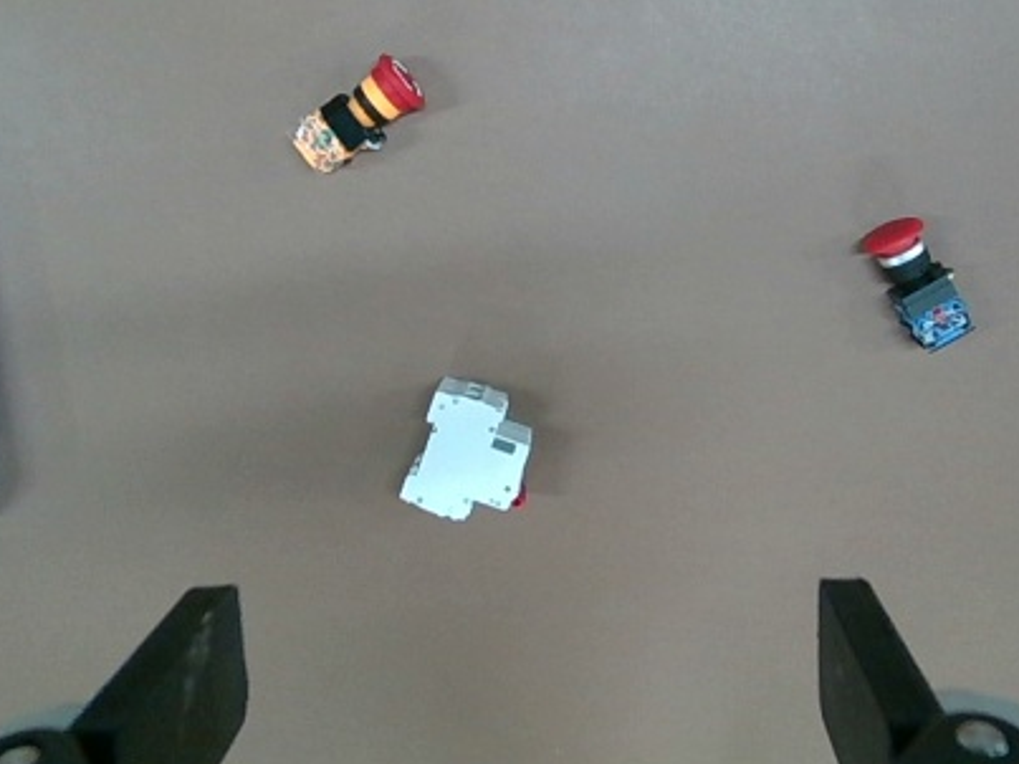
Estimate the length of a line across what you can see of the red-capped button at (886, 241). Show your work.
Physical size ≈ 3.8 cm
Opposite edges: (866, 252), (925, 222)
Size in pixels = √((925 − 866)² + (252 − 222)²) = 66 px
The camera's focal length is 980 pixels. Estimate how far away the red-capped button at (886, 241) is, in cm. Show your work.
Depth = focal length × physical size ÷ size in pixels = 980 × 3.8 ÷ 66 = 56.4 cm
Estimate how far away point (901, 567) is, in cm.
64.6
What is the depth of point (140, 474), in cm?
63.6
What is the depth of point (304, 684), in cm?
65.6
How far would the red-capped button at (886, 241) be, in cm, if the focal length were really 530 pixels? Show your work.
Depth = focal length × physical size ÷ size in pixels = 530 × 3.8 ÷ 66 = 30.5 cm
